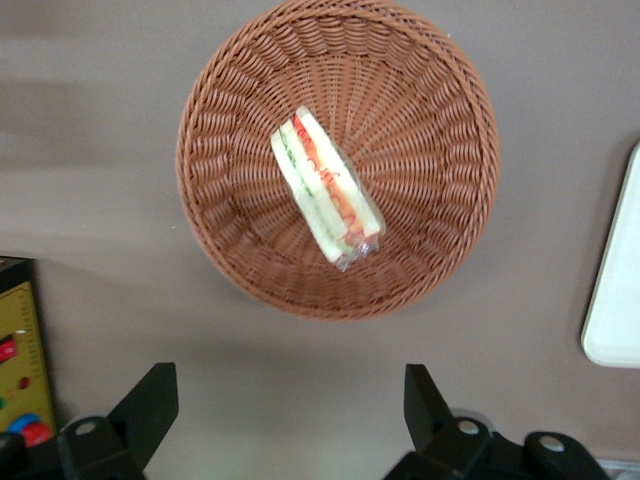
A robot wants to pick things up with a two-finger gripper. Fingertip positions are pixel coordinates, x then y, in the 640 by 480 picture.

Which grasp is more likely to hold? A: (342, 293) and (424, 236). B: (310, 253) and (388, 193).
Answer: B

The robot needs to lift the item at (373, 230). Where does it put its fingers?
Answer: [[285, 207], [356, 155]]

